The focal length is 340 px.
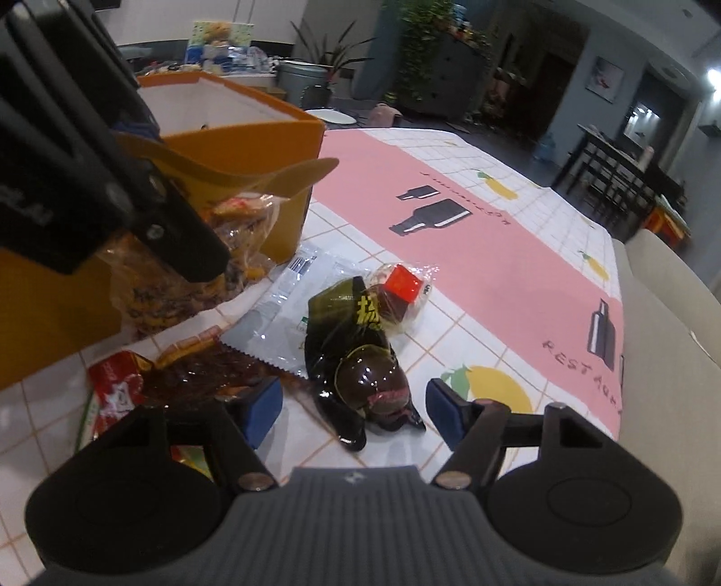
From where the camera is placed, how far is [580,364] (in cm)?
27.5

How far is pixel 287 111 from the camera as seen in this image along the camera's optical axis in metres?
0.21

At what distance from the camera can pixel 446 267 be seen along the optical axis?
1.072ft

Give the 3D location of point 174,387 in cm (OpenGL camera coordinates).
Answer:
(-9.1, -4.2, -15.0)

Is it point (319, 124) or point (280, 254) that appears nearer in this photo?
point (319, 124)

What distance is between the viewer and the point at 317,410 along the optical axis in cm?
18.2

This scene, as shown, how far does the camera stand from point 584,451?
0.06m

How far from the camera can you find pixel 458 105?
124.72 inches

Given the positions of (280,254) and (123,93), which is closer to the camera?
(123,93)

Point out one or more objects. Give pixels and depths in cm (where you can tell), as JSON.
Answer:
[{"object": "red packet", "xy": [113, 388], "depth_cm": 13.1}, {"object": "dark glossy snack packet", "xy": [361, 361], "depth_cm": 13.6}, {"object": "red-labelled clear packet", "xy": [401, 289]}, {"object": "white packet", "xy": [280, 316], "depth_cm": 20.9}, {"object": "dark reddish packet", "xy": [198, 374], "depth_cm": 15.9}, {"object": "box", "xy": [253, 149], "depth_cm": 16.8}]

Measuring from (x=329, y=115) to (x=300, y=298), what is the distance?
5.105 ft

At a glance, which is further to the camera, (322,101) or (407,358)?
(322,101)

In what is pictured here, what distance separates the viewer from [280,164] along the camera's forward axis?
190mm

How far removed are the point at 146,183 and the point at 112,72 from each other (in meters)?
0.06

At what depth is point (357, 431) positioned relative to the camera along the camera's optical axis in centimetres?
16.7

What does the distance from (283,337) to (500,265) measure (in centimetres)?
27.9

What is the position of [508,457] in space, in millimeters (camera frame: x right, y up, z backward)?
(100, -100, -189)

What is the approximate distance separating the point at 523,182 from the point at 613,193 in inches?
127.64
